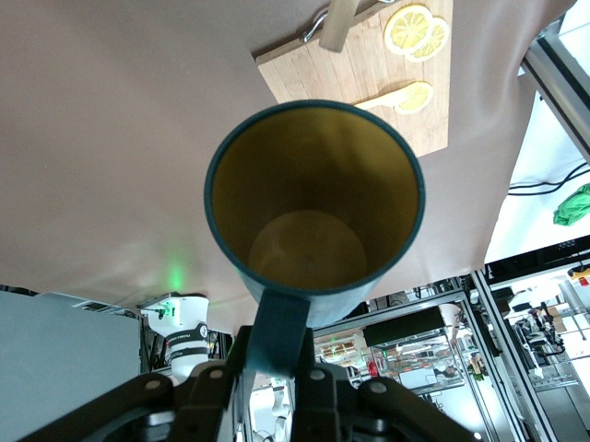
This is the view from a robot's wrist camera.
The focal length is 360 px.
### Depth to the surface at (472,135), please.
~67.2 centimeters.

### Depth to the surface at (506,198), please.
~97.3 centimeters.

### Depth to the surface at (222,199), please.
~15.3 centimeters.

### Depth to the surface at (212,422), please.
~8.9 centimeters.

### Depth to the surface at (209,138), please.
~55.2 centimeters.

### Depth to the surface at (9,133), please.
~47.3 centimeters.

